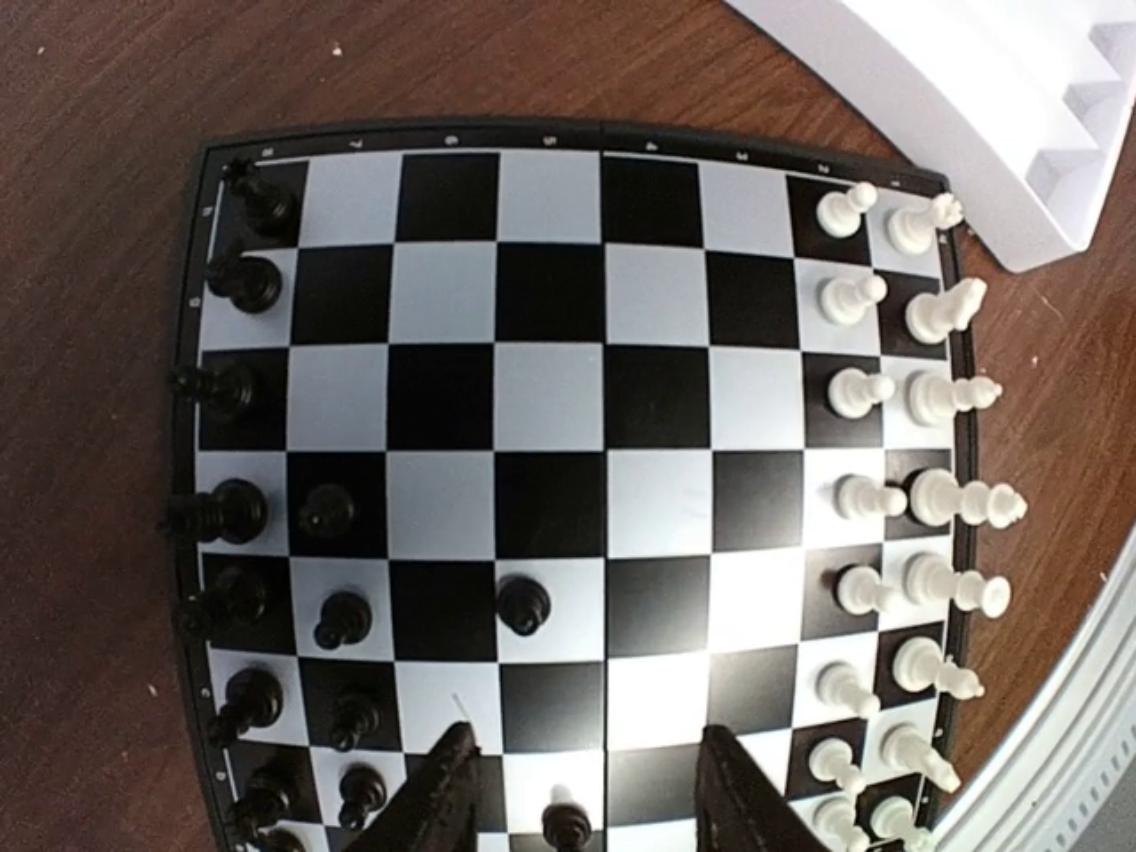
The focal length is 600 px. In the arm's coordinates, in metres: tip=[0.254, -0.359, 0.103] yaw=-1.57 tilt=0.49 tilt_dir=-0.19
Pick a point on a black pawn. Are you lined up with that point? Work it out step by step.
Black pawn: pixel (522, 599)
Where the gripper would land: (563, 638)
Offset right in the picture ≈ -0.012 m
Offset up in the picture ≈ 0.014 m
Picture right, in the arm's axes = (cos(yaw), sin(yaw)) = (cos(-1.57), sin(-1.57)) = (0.001, -1.000)
Picture up, in the arm's axes = (-sin(yaw), cos(yaw)) = (1.000, 0.001)
Move = offset right × picture right + offset up × picture up = -0.012 × (0.001, -1.000) + 0.014 × (1.000, 0.001) = (0.014, 0.012) m
New position = tip + move = (0.254, -0.359) + (0.014, 0.012) = (0.268, -0.347) m
Distance to move = √(0.014² + 0.012²) = 0.018 m
Lined up (within 0.02 m)? 0.018 < 0.02, so yes
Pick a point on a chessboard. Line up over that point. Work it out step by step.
Chessboard: pixel (535, 354)
Where the gripper would land: (563, 638)
Offset right in the picture ≈ -0.009 m
Offset up in the picture ≈ 0.084 m
Picture right, in the arm's axes = (cos(yaw), sin(yaw)) = (cos(-1.57), sin(-1.57)) = (0.001, -1.000)
Picture up, in the arm's axes = (-sin(yaw), cos(yaw)) = (1.000, 0.001)
Move = offset right × picture right + offset up × picture up = -0.009 × (0.001, -1.000) + 0.084 × (1.000, 0.001) = (0.084, 0.009) m
New position = tip + move = (0.254, -0.359) + (0.084, 0.009) = (0.338, -0.350) m
Distance to move = √(0.084² + 0.009²) = 0.084 m
Lined up to begin with (within 0.02 m)? 0.084 ≥ 0.02, so no
